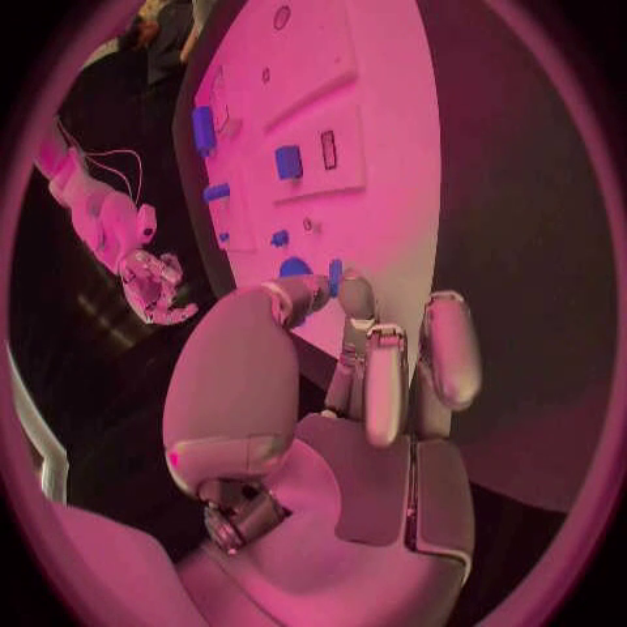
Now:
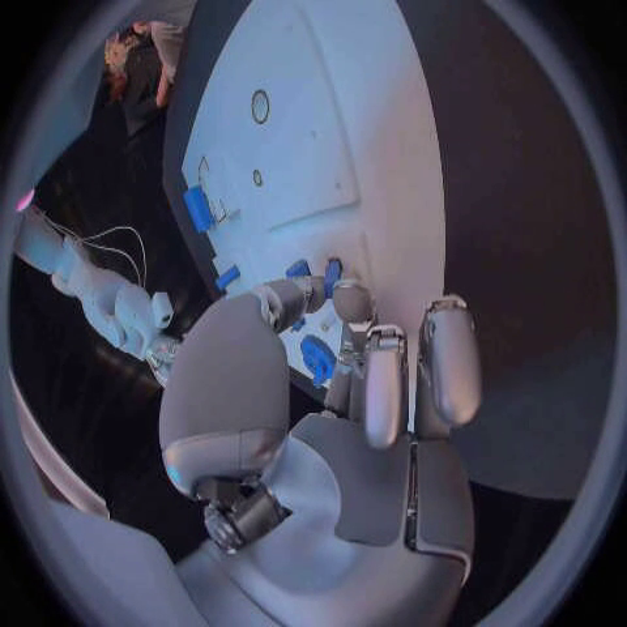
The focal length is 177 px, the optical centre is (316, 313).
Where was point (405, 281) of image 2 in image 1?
[400, 151]
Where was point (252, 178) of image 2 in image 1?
[261, 78]
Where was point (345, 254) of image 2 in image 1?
[338, 127]
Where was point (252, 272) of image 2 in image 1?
[242, 188]
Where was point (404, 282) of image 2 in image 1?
[398, 153]
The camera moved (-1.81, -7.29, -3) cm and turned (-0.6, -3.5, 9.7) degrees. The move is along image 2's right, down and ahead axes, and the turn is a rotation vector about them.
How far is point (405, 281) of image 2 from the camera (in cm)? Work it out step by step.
In image 1: (400, 151)
Lens distortion: too large to triangulate
Depth by eye ~ 11.2 cm
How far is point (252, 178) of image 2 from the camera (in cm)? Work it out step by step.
In image 1: (261, 78)
Lens distortion: too large to triangulate
Depth by eye ~ 14.1 cm
